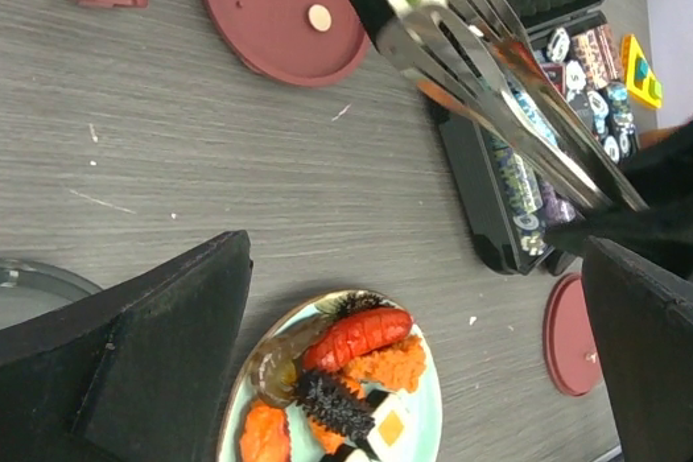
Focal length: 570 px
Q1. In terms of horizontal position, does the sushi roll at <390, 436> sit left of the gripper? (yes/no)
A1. yes

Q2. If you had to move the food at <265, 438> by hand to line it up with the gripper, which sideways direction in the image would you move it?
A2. right

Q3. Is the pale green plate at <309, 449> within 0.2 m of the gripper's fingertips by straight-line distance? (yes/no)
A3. no

